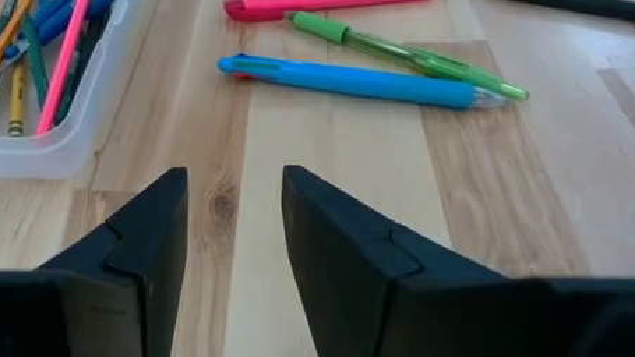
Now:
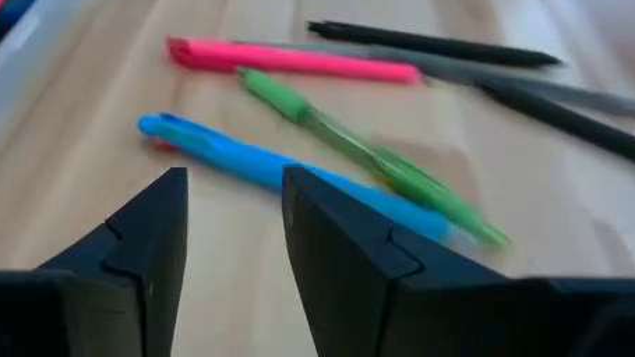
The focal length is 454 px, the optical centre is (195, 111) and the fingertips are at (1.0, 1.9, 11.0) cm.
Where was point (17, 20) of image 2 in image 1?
[109, 7]
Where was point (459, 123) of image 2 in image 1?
[477, 20]
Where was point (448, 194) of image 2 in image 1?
[473, 70]
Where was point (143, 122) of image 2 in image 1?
[221, 63]
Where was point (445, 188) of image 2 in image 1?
[470, 66]
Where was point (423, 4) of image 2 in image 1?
out of view
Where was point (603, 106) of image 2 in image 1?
out of view
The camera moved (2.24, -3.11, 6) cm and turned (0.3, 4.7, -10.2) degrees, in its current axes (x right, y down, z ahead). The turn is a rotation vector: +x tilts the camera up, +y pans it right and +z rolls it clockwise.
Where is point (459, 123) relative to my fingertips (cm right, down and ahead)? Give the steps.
Same point in image 1: (477, 20)
Lens distortion: small
With the camera's turn undone = (477, 20) rotated by (-0.3, -4.7, 10.2) degrees = (438, 72)
Parallax in y = 72 - 123 = -51 px
Pixels from centre = 72 - 111 = -39 px
Depth = (focal length · move down - pixels from centre · move ahead) / parallax = (454 · (-3.11) - (-39) · 6) / (-51) = (-1411.94 - (-234)) / (-51) = -1177.94 / (-51) = 23.1 cm
Right of the camera ≈ 13.6 cm
Down from the camera ≈ 0.6 cm
Offset = (right, down, depth) - fingertips = (13.6, 0.6, 23.1) - (1.0, 1.9, 11.0) = (12.6, -1.3, 12.1) cm
Would the fingertips close on that exact spot? no
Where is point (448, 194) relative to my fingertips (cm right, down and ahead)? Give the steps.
Same point in image 1: (473, 70)
Lens distortion: small
With the camera's turn undone = (473, 70) rotated by (-0.3, -4.7, 10.2) degrees = (427, 119)
Parallax in y = 119 - 194 = -75 px
Pixels from centre = 119 - 111 = 8 px
Depth = (focal length · move down - pixels from centre · move ahead) / parallax = (454 · (-3.11) - 8 · 6) / (-75) = (-1411.94 - 48) / (-75) = -1459.94 / (-75) = 19.5 cm
Right of the camera = (x - centre x) · depth / focal length = (448 - 195) · 19.5 / 454 = 10.9 cm
Down from the camera = (y - centre y) · depth / focal length = (194 - 111) · 19.5 / 454 = 3.6 cm
Offset = (right, down, depth) - fingertips = (10.9, 3.6, 19.5) - (1.0, 1.9, 11.0) = (9.9, 1.7, 8.5) cm
Would the fingertips close on that exact spot? no
